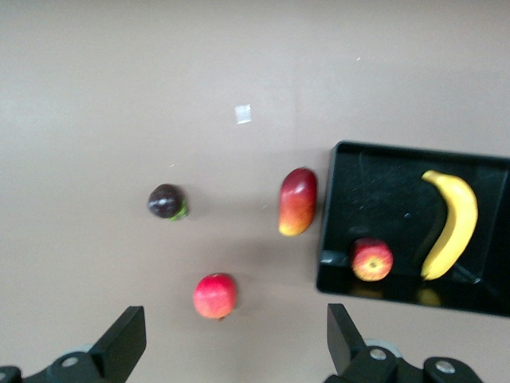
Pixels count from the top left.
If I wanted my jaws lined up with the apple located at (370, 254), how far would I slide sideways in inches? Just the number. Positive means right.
+7.9
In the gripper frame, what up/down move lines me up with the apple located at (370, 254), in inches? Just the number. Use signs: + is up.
-2.7
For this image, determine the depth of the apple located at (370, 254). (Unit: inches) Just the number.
20.4
